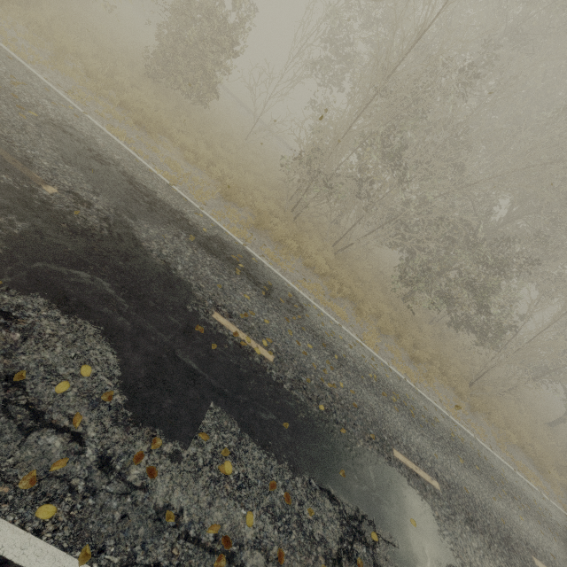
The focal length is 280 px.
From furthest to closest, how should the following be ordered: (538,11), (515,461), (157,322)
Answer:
(515,461) > (538,11) > (157,322)

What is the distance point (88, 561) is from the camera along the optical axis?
249 cm

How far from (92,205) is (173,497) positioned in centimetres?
505

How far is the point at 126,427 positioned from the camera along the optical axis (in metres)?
3.32

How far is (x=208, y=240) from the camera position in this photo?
736cm

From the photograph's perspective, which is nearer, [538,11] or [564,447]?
[538,11]

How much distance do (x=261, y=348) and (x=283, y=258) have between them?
5197 millimetres

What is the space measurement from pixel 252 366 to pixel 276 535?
2390 millimetres

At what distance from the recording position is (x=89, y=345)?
12.0 ft

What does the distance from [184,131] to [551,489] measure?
893 inches

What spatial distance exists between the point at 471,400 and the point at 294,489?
45.2 ft

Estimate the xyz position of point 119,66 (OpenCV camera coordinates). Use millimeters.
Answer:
(-7337, -9710, 12656)

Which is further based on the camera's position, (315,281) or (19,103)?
(315,281)

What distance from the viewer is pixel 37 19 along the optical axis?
959cm

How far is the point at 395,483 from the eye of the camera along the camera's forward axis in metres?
5.64

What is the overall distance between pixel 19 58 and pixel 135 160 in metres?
4.23

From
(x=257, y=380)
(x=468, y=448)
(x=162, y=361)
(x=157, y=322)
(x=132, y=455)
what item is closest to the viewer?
(x=132, y=455)

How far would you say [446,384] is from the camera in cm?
1282

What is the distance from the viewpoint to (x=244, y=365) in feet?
16.8

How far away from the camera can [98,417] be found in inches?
126

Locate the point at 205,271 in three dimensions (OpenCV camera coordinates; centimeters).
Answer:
(-172, -27, 630)

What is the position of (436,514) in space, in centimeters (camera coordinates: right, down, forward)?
(313, 473, 581)
